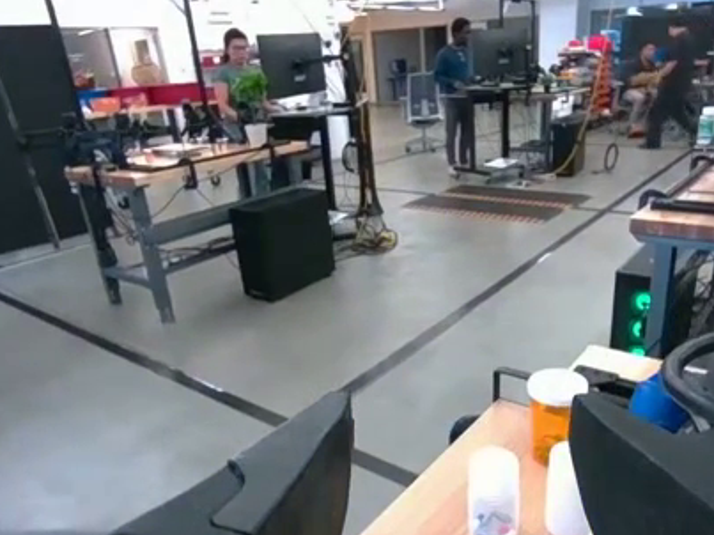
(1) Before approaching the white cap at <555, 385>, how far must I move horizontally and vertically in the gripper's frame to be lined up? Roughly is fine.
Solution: right 9 centimeters, down 14 centimeters
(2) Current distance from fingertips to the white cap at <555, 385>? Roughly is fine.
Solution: 35 centimeters
